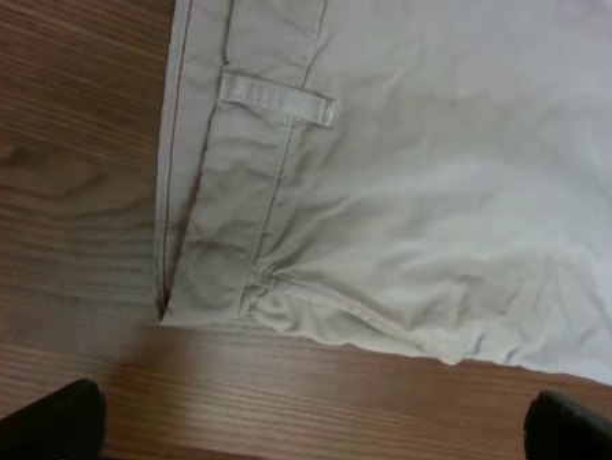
In the left-right direction, how far is the cloth at pixel x=459, y=176 from the fingers?
[A] left 7.7 cm [B] right 7.7 cm
B

Tell me whether the jaws would still fall short of the cloth at pixel x=459, y=176 once pushed 8 cm along their axis.
[A] No [B] Yes
B

